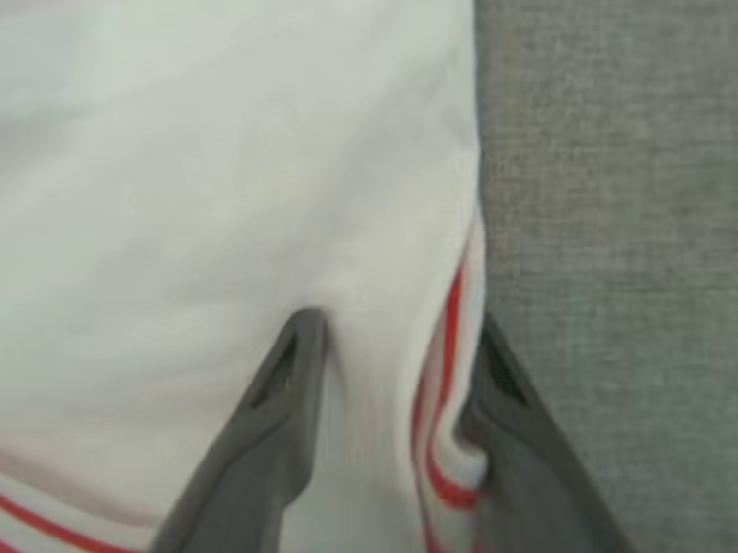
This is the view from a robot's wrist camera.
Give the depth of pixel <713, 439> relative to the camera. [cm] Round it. Roughly 10 centimeters
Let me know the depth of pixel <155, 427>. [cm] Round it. Roughly 12 centimeters
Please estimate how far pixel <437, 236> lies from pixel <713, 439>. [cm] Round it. Roughly 6 centimeters
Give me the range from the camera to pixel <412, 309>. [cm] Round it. Roughly 10 centimeters
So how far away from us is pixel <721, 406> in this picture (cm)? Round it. Roughly 10 centimeters
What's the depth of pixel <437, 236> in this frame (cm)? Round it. Roughly 10 centimeters
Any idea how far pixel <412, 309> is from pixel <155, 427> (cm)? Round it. Roughly 6 centimeters
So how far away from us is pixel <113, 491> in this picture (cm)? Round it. Roughly 12 centimeters
